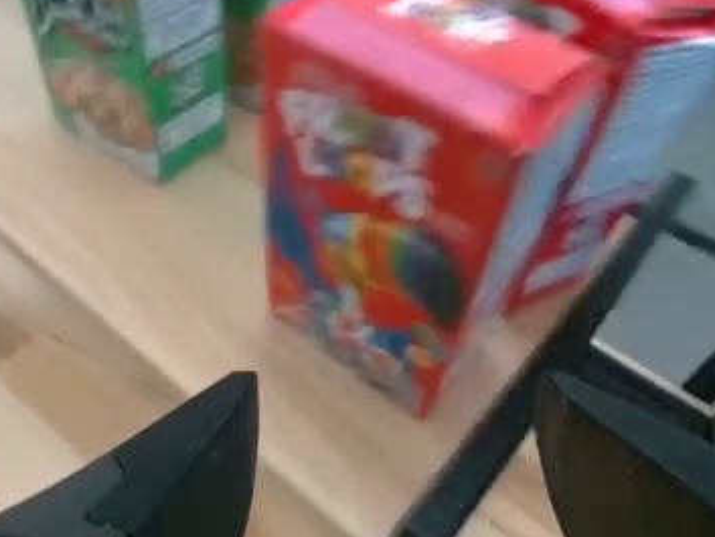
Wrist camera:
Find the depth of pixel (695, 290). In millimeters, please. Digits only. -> 1700
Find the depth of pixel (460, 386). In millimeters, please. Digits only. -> 235
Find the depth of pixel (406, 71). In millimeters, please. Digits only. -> 147
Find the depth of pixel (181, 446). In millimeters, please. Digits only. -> 74
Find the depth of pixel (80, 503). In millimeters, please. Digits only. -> 61
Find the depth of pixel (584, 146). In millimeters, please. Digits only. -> 191
